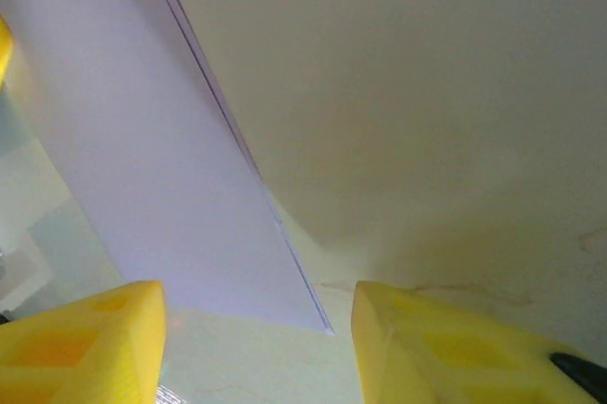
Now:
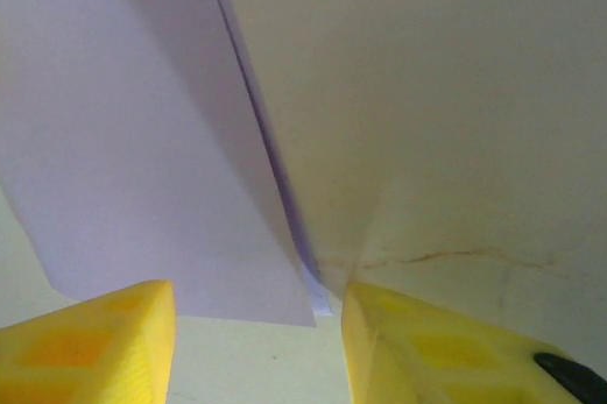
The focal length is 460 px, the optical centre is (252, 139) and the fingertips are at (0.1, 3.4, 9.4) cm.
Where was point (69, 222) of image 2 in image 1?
[130, 233]
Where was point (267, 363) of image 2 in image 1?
[305, 364]
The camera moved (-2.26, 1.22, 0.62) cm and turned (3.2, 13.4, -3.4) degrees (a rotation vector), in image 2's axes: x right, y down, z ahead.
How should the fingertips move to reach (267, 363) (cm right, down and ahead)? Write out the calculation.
Same point in image 1: (305, 364)
Lens distortion: small
With the camera's turn undone = (305, 364) rotated by (-3.2, -13.4, 3.4) degrees = (182, 397)
Shift in x = 182 - 267 = -85 px
Pixels from centre = 182 - 252 = -70 px
Depth = (focal length * move right - pixels from centre * move ahead) / shift = (460 * (-2.26) - (-70) * 0.62) / (-85) = (-1039.6 - (-43.4)) / (-85) = -996.2 / (-85) = 11.7 cm
Right of the camera = (x - centre x) * depth / focal length = (267 - 252) * 11.7 / 460 = 0.4 cm
Down from the camera = (y - centre y) * depth / focal length = (363 - 139) * 11.7 / 460 = 5.7 cm
Offset = (right, down, depth) - fingertips = (0.4, 5.7, 11.7) - (0.1, 3.4, 9.4) = (0.3, 2.3, 2.3) cm
Would closing now pinch that exact spot? no
